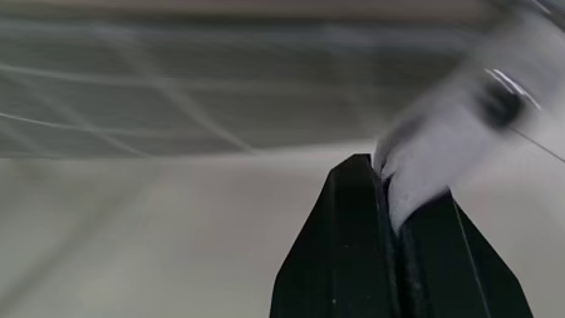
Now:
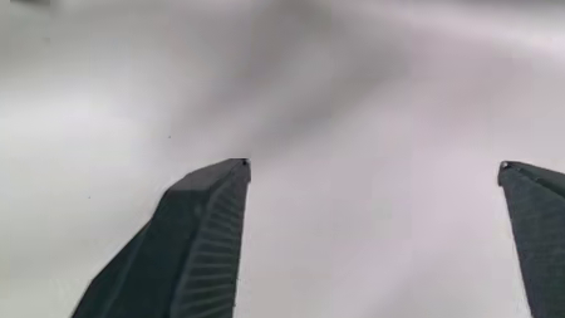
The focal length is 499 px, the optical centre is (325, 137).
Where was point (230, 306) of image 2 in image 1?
on the gripper
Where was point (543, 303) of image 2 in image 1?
on the gripper
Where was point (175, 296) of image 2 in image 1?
on the gripper
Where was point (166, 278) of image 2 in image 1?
on the gripper
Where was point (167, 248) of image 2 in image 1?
on the gripper
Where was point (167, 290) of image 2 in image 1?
on the gripper
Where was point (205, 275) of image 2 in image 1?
on the gripper
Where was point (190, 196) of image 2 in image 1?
on the gripper
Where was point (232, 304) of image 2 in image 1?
on the gripper
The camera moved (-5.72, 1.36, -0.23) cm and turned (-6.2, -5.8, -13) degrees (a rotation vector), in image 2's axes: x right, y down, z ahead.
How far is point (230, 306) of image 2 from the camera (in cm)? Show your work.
Match in image 1: it moves with the camera, so can't triangulate
Depth: about 8.0 cm
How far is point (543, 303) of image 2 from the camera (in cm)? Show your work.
Match in image 1: it moves with the camera, so can't triangulate
Depth: about 8.2 cm
